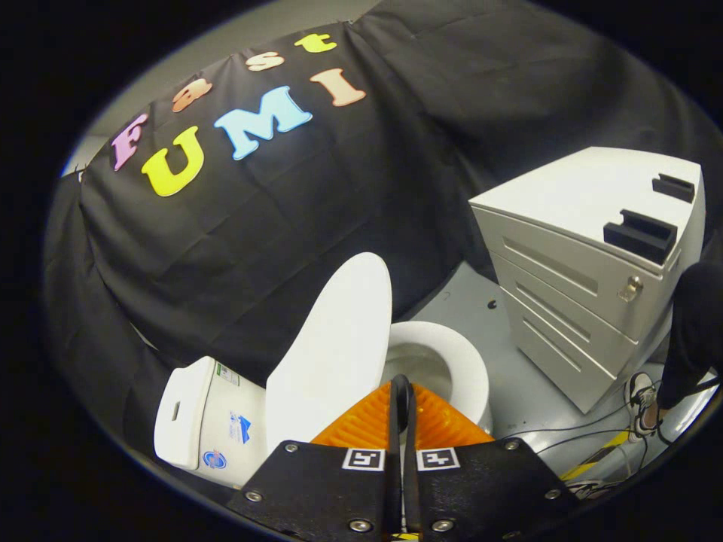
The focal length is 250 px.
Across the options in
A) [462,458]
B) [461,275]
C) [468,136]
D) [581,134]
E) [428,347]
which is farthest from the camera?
[461,275]

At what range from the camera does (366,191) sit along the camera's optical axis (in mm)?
1003

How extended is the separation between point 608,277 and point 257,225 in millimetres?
1024

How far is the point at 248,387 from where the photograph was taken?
44.6 cm

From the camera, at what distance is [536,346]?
45.0 centimetres

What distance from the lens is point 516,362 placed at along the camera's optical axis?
22.70 inches

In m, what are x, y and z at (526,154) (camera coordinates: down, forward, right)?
(-0.480, 0.623, 0.540)

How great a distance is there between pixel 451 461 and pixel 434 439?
0.023 meters

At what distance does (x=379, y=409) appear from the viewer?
10.3 cm

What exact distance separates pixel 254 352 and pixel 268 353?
66 millimetres

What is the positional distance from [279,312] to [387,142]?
38.33 inches

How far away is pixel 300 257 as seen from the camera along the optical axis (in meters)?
0.978

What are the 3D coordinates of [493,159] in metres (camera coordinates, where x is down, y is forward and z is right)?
(-0.506, 0.763, 0.484)

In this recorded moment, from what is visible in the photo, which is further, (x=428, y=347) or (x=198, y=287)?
(x=198, y=287)

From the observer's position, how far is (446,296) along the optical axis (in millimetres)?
1095

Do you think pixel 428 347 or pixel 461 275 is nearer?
pixel 428 347

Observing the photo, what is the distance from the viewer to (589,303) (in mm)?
216
